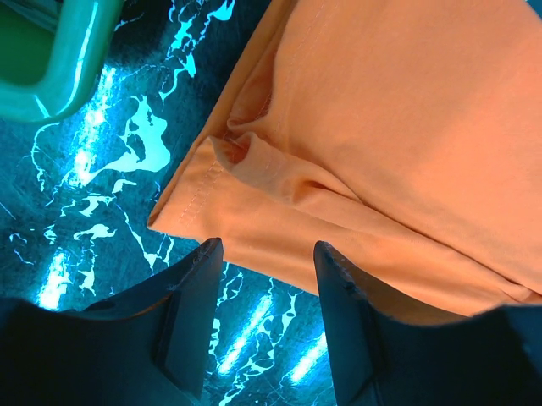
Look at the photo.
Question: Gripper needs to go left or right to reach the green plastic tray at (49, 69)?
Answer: left

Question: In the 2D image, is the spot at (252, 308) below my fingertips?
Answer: yes

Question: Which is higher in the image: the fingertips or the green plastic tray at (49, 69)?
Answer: the green plastic tray at (49, 69)

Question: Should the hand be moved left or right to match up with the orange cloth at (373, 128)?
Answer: right

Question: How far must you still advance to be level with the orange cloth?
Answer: 7.0cm

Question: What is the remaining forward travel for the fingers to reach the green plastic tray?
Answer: 0.6cm

